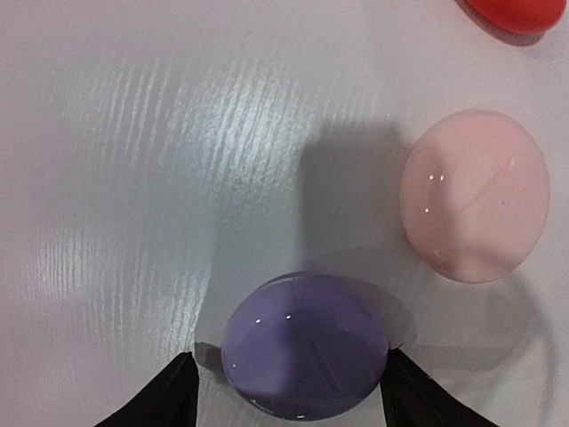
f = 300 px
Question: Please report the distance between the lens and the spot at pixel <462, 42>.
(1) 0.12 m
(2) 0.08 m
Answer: 2

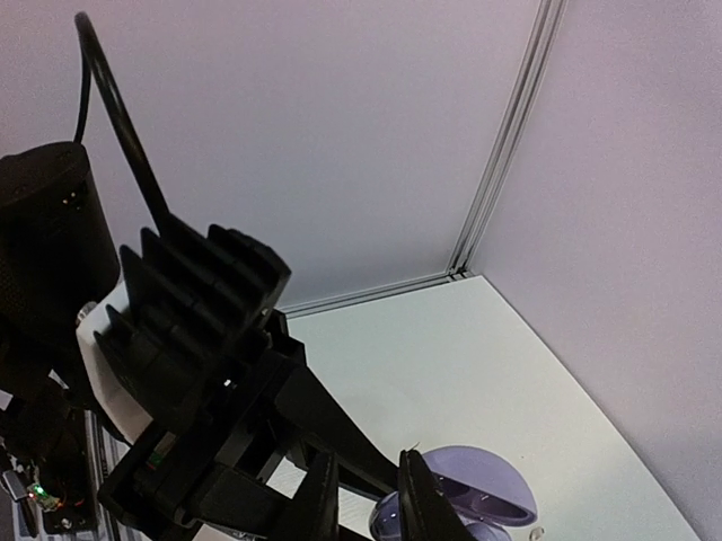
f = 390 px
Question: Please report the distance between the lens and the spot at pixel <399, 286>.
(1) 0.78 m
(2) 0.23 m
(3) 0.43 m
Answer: 1

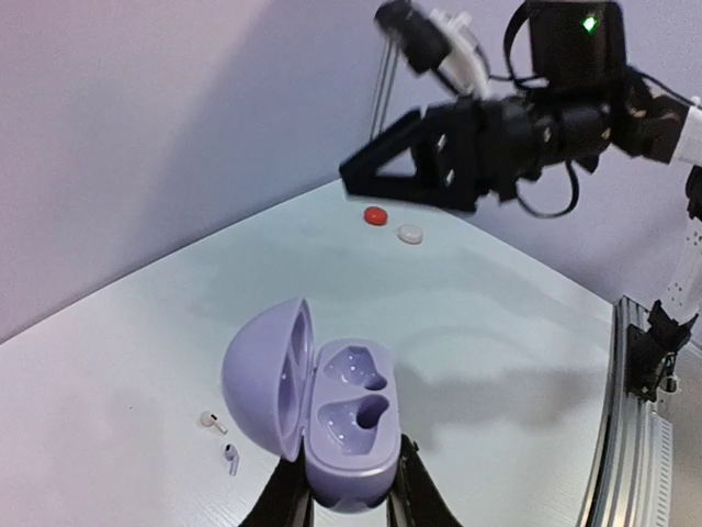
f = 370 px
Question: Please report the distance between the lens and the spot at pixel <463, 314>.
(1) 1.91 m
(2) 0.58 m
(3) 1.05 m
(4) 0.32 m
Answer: 2

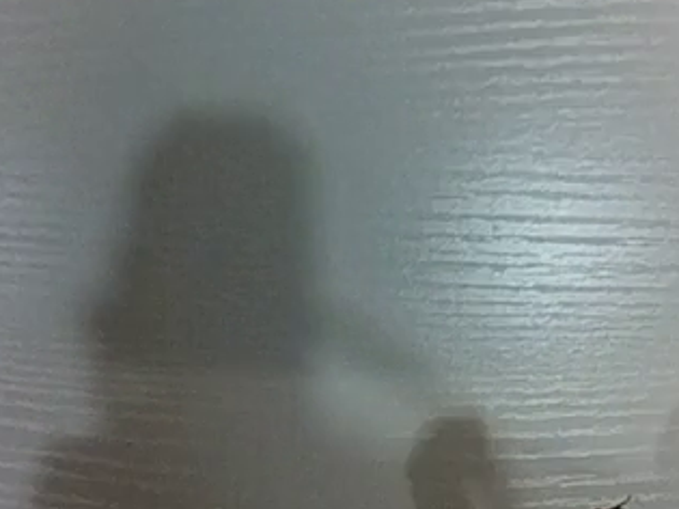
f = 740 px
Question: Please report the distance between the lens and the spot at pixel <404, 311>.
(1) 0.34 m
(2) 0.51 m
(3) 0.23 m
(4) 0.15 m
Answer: 4

